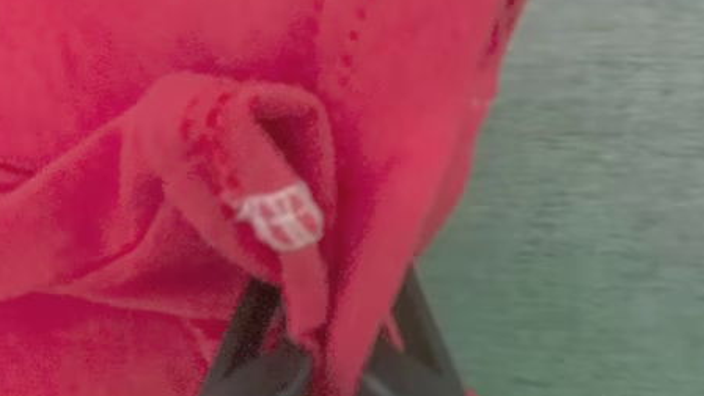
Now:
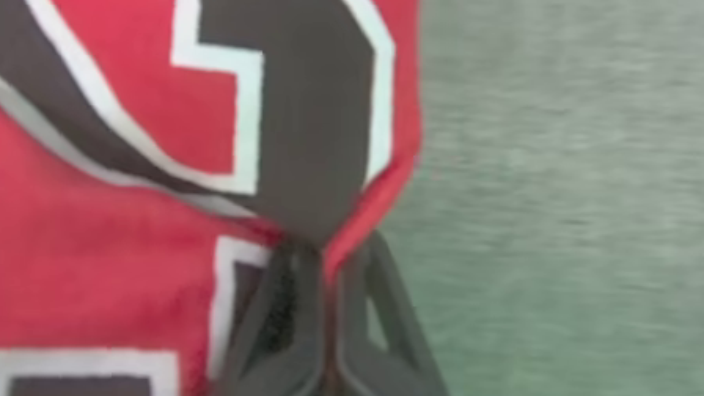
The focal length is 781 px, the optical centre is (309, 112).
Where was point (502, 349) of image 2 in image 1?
out of view
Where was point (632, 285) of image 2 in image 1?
out of view
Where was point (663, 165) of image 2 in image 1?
out of view
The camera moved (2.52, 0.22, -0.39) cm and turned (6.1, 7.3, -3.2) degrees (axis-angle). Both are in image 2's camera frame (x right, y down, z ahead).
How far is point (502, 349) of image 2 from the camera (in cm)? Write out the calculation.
In image 1: out of view, so can't triangulate
Depth by eye ≈ 12.1 cm
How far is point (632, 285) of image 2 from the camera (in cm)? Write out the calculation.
In image 1: out of view, so can't triangulate
Depth by eye ≈ 12.3 cm
